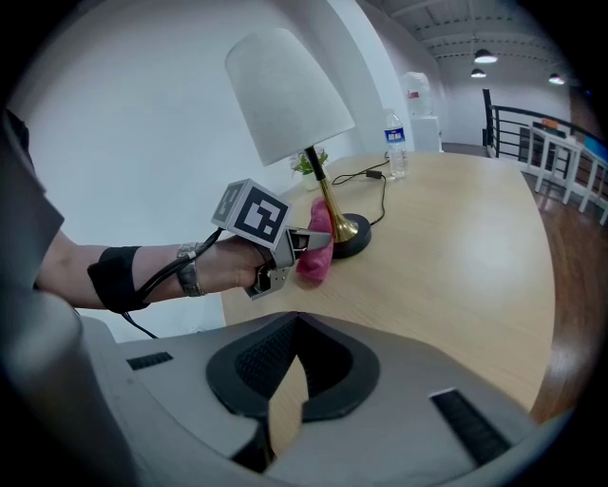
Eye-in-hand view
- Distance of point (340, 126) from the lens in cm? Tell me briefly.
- Measured from the camera, point (340, 126) is 14.1 cm away.
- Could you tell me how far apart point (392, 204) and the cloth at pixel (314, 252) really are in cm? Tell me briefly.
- The distance of point (392, 204) from the cloth at pixel (314, 252) is about 26.4 cm.
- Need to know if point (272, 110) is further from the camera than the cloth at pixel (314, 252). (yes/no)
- No.
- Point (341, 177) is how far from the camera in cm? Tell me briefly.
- The distance from the camera to point (341, 177) is 63.8 cm.
